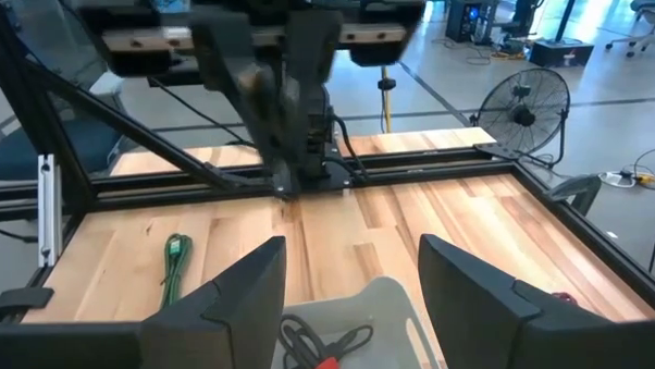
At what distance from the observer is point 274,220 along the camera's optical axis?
20.95 inches

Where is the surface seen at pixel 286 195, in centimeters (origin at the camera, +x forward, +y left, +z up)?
(56.7, 6.6, -1.8)

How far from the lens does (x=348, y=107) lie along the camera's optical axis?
304.2 cm

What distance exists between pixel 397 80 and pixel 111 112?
3.460m

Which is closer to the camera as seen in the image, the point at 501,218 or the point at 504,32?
the point at 501,218

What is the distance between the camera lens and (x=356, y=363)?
350 millimetres

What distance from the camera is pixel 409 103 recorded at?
3109mm

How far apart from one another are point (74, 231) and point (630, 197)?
2605 millimetres

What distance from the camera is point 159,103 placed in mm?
3043

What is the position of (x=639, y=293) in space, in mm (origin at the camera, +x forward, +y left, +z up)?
(426, -377, -132)

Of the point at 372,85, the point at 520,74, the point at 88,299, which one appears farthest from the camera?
the point at 372,85

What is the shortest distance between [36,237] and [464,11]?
5398 millimetres

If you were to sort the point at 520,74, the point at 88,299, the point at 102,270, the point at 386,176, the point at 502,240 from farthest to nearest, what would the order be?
1. the point at 520,74
2. the point at 386,176
3. the point at 502,240
4. the point at 102,270
5. the point at 88,299

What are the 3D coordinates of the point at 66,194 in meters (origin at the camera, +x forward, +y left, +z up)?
(0.510, 0.384, -0.014)

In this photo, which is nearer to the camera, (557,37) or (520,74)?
(520,74)

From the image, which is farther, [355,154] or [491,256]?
[355,154]

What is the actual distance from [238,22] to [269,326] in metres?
0.152

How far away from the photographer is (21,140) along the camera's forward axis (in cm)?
151.2

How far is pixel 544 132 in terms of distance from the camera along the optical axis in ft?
7.124

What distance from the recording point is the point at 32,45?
41.6cm

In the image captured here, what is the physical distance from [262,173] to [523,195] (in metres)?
0.441

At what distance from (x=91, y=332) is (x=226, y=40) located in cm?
17.0

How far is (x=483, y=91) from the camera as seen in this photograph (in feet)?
11.007
